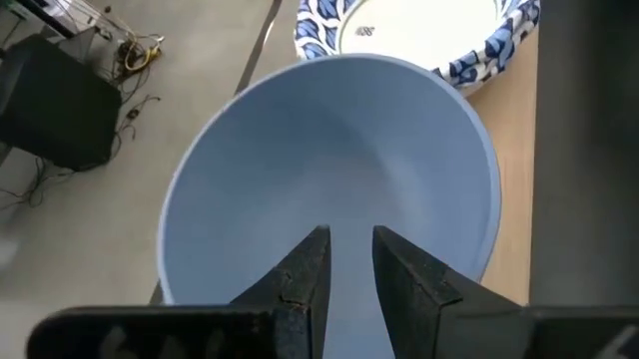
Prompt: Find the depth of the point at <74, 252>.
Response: 185 cm

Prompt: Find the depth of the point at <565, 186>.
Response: 34 cm

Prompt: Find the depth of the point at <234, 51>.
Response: 204 cm

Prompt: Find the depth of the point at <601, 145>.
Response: 35 cm

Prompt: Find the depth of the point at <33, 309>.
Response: 179 cm

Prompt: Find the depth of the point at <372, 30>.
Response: 31 cm

